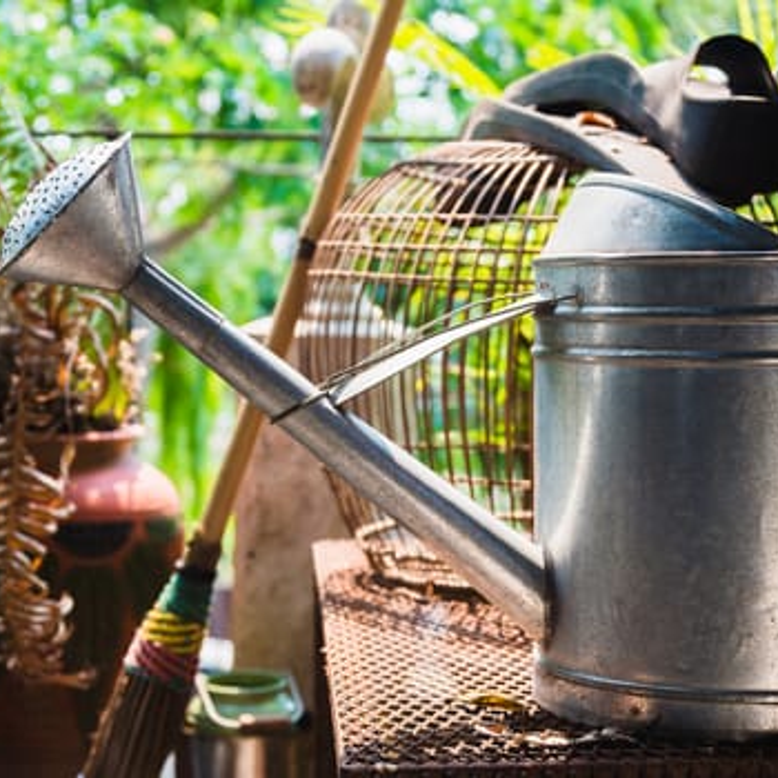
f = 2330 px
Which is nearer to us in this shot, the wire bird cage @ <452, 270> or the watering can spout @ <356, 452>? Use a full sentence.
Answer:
Of the two, the wire bird cage @ <452, 270> and the watering can spout @ <356, 452>, the one nearest the camera is the watering can spout.
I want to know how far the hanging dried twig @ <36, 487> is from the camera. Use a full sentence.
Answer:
Measured from the camera, the hanging dried twig @ <36, 487> is 1.98 metres away.
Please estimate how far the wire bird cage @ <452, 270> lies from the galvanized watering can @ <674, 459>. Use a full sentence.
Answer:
The direct distance between the wire bird cage @ <452, 270> and the galvanized watering can @ <674, 459> works out to 0.45 metres.
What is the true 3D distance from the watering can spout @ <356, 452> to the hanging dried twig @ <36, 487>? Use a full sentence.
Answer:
From the watering can spout @ <356, 452> to the hanging dried twig @ <36, 487> it is 0.67 metres.
